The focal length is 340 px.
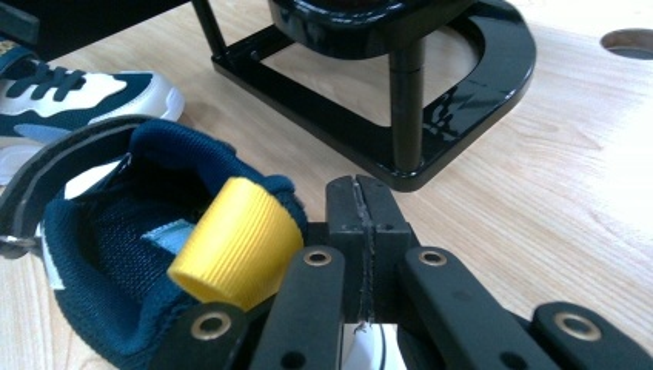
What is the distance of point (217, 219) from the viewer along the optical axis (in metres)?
0.082

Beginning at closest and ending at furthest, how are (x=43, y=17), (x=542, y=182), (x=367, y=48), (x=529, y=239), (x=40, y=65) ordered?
(x=367, y=48)
(x=529, y=239)
(x=542, y=182)
(x=40, y=65)
(x=43, y=17)

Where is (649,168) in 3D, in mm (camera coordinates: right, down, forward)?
(177, -9, 182)

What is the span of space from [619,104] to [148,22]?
22.03 inches

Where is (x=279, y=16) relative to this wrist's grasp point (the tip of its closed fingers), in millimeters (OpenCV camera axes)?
(-32, -93, 53)

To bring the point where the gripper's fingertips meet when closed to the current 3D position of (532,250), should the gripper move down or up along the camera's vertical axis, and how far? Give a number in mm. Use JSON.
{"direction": "down", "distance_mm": 24}

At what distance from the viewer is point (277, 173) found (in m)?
0.230

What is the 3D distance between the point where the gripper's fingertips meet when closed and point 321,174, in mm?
110

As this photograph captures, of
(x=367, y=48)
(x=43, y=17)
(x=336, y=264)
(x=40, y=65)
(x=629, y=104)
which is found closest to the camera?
(x=336, y=264)

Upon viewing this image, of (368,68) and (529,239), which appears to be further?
(368,68)

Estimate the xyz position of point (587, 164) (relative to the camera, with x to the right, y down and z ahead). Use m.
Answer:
(0.151, -0.012, 0.191)

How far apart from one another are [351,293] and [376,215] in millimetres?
20

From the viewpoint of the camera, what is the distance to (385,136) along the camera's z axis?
0.708 feet

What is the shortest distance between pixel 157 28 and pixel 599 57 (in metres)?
0.508

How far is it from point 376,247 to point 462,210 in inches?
4.88

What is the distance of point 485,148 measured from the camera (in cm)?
21.2

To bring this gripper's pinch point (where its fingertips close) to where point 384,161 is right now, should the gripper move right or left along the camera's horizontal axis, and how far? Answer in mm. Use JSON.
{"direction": "right", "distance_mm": 27}

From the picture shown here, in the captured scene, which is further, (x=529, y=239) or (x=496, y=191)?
(x=496, y=191)

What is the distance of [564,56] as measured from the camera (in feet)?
0.859

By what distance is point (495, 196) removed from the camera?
18.7 centimetres

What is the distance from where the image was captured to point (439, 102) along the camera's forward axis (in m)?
0.230

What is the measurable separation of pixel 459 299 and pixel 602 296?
0.131m

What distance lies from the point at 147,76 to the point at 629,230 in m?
0.323

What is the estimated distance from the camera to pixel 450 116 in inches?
8.62

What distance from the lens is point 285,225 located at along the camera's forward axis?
3.48 inches

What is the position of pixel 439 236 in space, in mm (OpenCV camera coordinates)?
(61, 27, 176)

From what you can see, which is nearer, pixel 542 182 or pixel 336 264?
pixel 336 264
